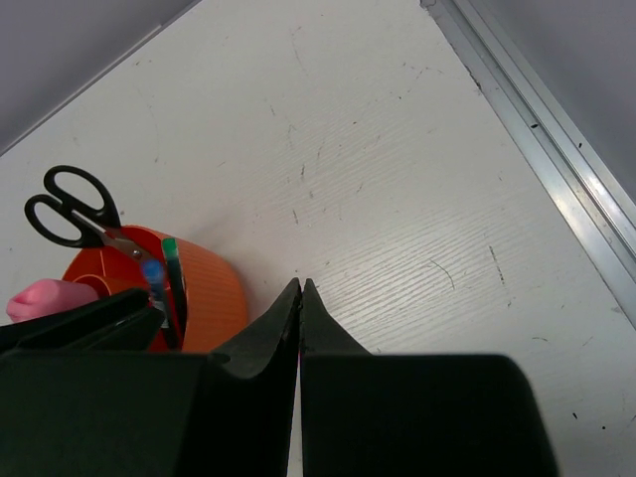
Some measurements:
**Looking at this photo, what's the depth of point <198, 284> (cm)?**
28.1 centimetres

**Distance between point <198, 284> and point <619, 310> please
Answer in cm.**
28.2 centimetres

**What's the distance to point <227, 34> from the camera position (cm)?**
44.9 centimetres

